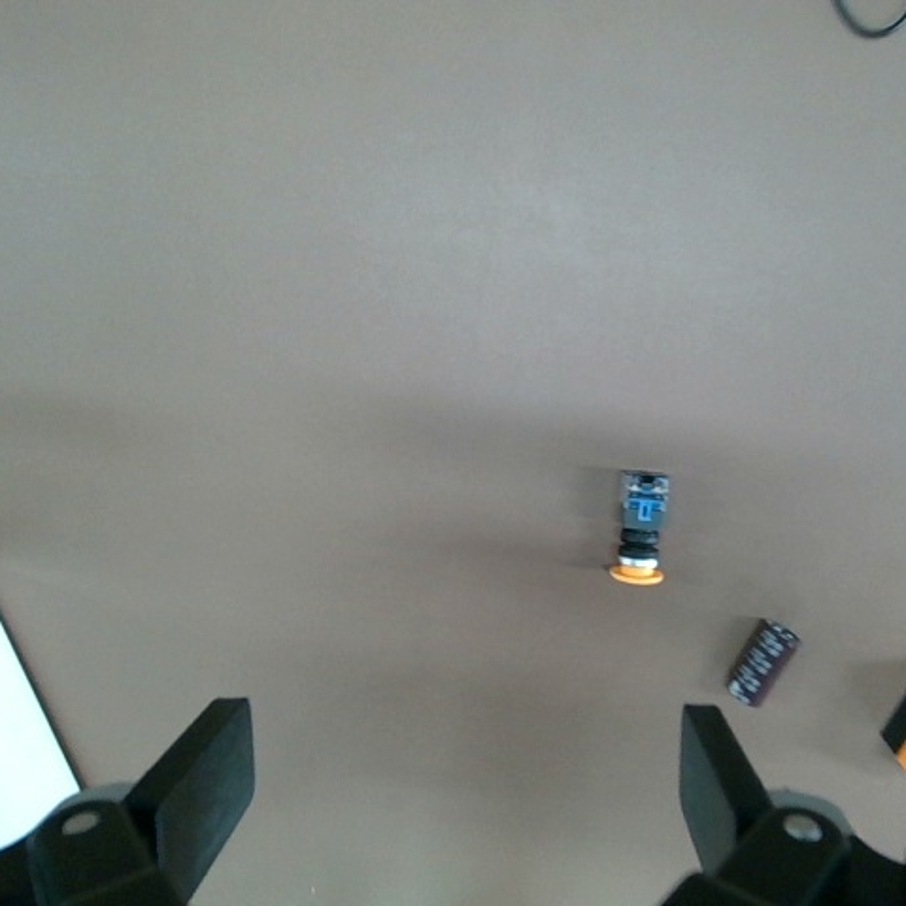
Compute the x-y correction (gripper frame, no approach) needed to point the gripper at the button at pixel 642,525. The gripper should go 10.0cm to the right and 3.2cm down.
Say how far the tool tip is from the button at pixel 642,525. I estimate 37.2cm.
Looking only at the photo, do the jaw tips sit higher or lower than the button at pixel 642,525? The jaw tips are lower in the photo.
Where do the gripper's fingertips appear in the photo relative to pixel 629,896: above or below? In the photo, the gripper's fingertips are above pixel 629,896.
